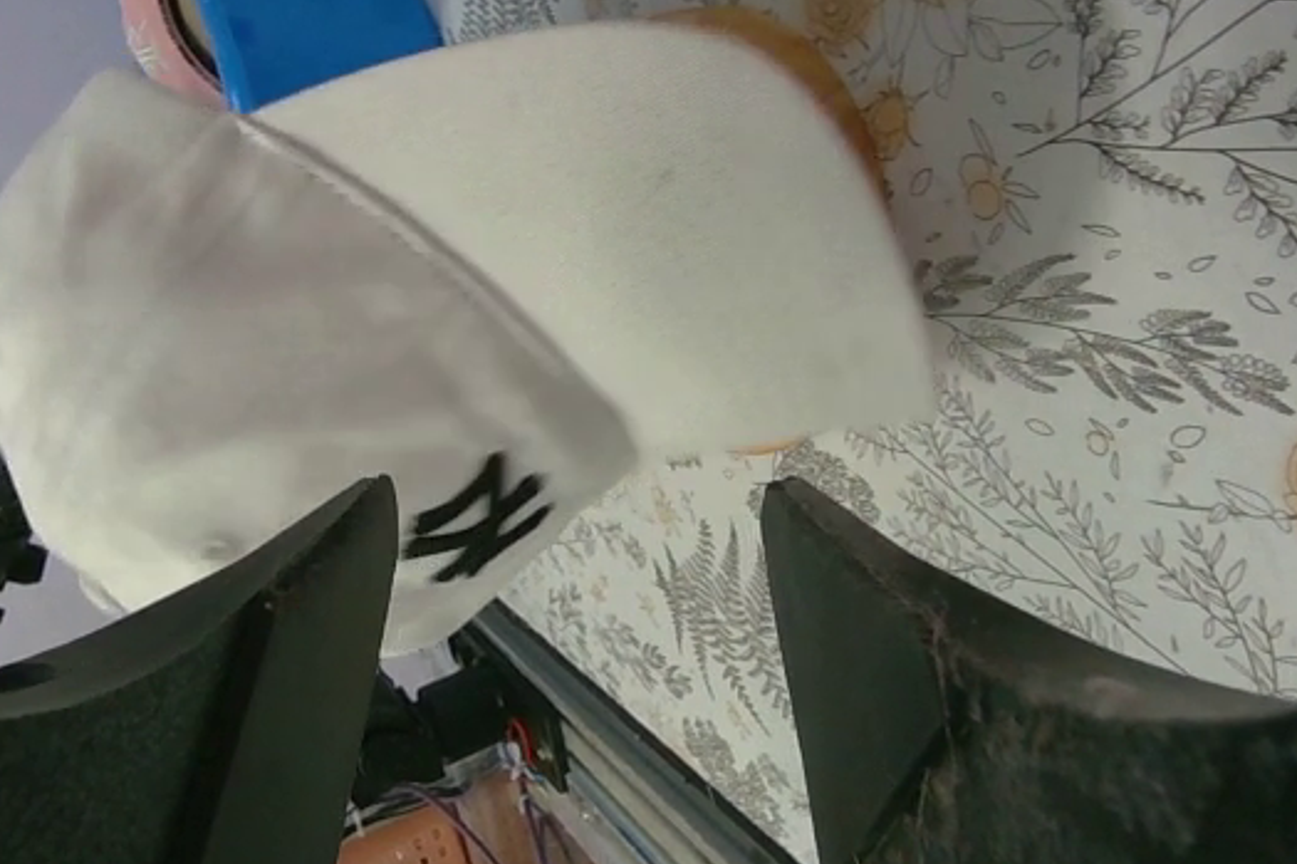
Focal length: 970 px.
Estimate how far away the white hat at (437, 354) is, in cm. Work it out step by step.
Actual span ≈ 12.3 cm
Opposite edges: (408, 60), (464, 622)
Span in the image = √((464 − 408)² + (622 − 60)²) = 565 px
Distance = focal length × actual span ÷ span in the image = 970 × 12.3 ÷ 565 = 21.1 cm
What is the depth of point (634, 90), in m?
0.190
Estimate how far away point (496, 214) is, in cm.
19.7
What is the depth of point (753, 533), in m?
0.392
